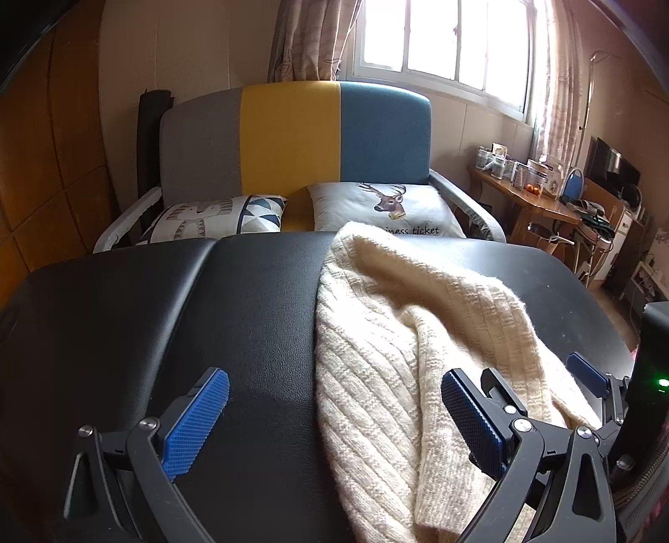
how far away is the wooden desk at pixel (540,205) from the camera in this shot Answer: about 812 mm
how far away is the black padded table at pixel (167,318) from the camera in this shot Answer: about 320 mm
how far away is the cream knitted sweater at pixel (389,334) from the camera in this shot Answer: about 289 mm
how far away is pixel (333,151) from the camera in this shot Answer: about 865 mm
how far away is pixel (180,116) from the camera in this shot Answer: about 728 mm
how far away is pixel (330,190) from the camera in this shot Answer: about 850 mm
